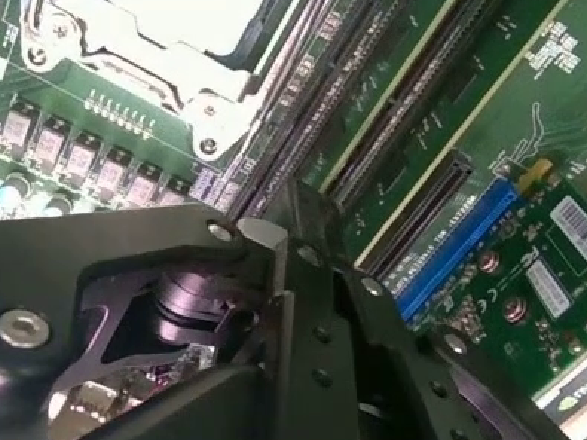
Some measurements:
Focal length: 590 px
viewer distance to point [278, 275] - 11.6cm
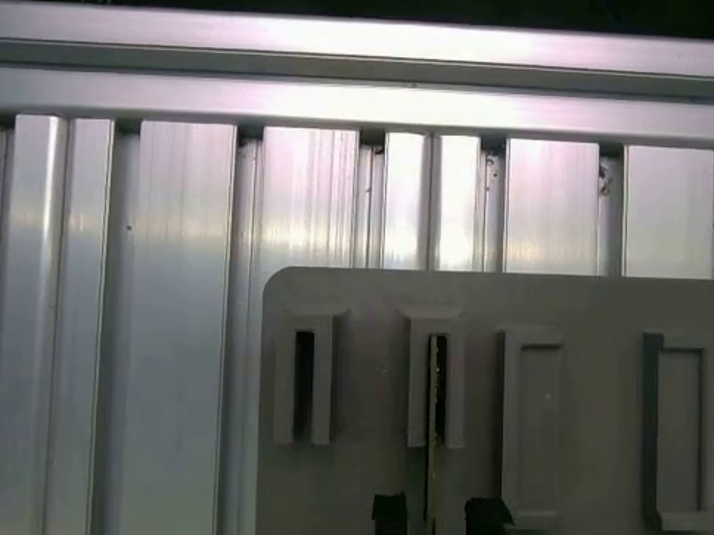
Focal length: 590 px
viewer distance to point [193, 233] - 19.4cm
